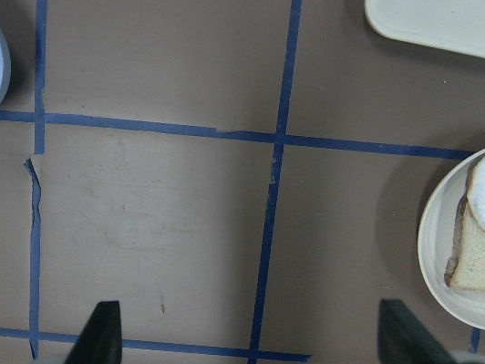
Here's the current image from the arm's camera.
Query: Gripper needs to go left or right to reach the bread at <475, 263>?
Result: right
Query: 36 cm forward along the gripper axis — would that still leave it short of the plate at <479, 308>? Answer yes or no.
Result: No.
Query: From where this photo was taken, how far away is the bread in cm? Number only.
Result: 42.5
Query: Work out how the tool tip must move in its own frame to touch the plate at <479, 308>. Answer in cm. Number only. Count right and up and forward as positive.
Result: (26.3, -12.9, 26.9)
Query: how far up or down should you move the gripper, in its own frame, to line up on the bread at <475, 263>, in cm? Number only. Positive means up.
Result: -7.7
